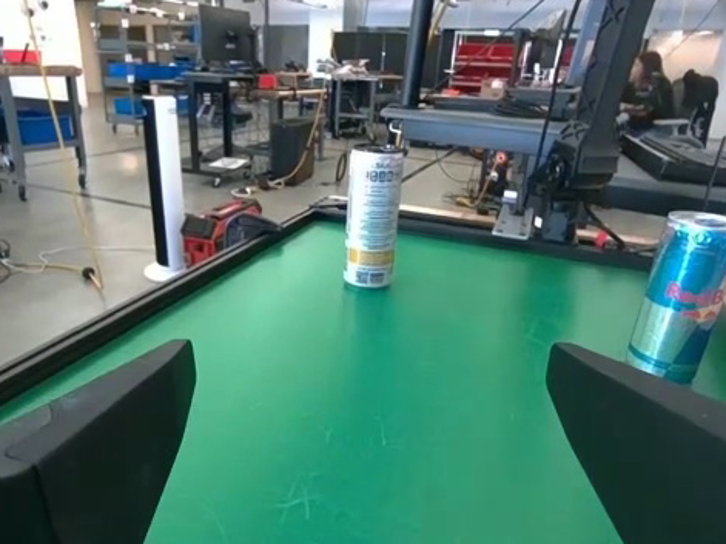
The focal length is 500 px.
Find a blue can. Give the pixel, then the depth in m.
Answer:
(686, 295), 0.406 m

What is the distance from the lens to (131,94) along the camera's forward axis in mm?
4770

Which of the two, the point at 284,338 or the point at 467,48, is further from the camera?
the point at 467,48

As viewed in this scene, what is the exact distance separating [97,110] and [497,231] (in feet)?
18.516

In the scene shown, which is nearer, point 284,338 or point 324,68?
point 284,338

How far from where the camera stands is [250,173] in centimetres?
369.3

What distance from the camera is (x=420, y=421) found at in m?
0.361

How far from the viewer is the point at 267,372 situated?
40.5 cm

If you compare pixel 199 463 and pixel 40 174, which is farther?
pixel 40 174

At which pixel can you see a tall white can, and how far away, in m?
(372, 218), 0.537 m

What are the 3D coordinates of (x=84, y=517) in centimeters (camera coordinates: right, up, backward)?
(-3.8, -3.3, -6.4)

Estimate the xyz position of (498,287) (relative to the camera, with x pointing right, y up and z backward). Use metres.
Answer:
(0.159, -0.019, -0.605)

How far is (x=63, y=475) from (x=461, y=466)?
29.8cm

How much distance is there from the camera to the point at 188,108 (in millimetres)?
3769

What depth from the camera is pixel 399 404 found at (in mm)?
379

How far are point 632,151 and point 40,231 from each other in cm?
294.1

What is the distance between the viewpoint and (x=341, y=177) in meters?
3.996

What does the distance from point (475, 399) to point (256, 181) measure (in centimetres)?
345.0

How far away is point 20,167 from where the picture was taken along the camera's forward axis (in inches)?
124.18
